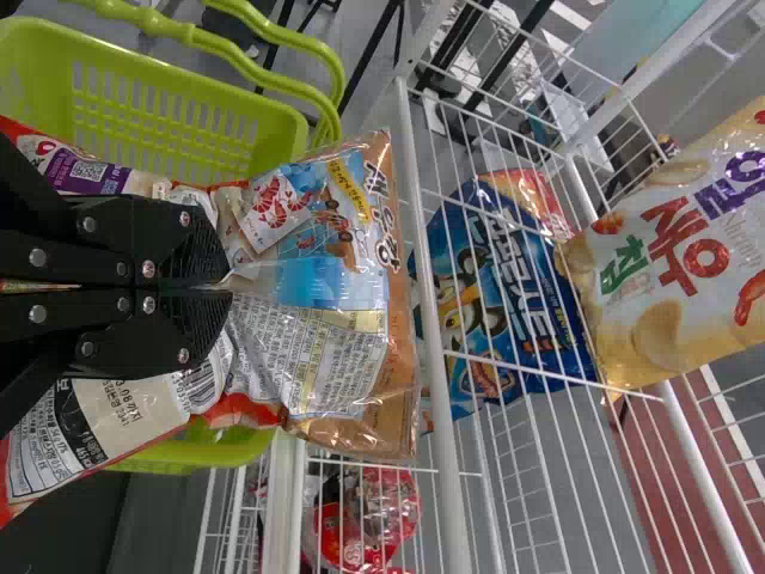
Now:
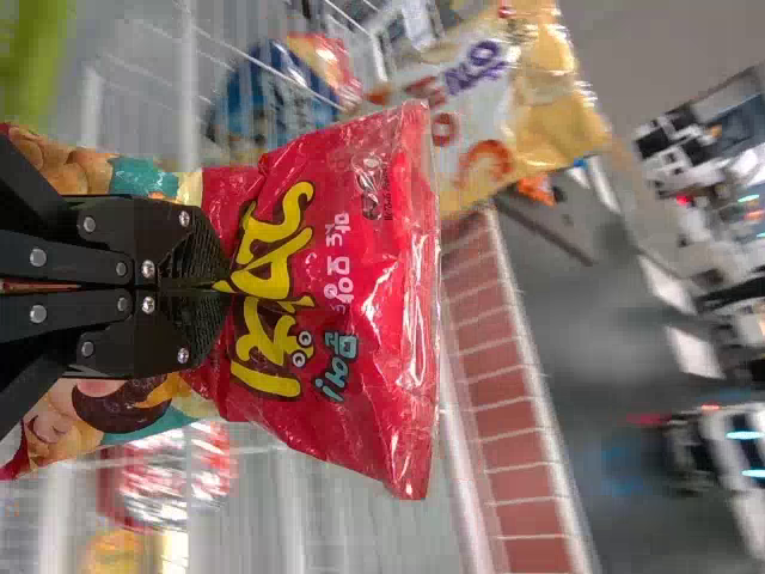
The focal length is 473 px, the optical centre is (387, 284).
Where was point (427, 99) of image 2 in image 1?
[676, 225]
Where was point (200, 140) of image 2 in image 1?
[406, 282]
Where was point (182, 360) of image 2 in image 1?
on the gripper
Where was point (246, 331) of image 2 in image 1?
moved
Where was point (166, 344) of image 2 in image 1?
on the gripper
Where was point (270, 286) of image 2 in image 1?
moved
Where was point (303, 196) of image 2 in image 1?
moved
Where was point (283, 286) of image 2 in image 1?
moved
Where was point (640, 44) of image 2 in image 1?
out of view
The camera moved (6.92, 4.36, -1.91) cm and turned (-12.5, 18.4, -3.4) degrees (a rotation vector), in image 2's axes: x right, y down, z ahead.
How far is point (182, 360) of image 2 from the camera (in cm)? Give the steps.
Match in image 1: it moves with the camera, so can't triangulate
Estimated depth ≈ 13.5 cm
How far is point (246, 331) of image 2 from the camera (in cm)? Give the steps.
Match in image 1: it moved, so can't triangulate
Estimated depth ≈ 15.7 cm
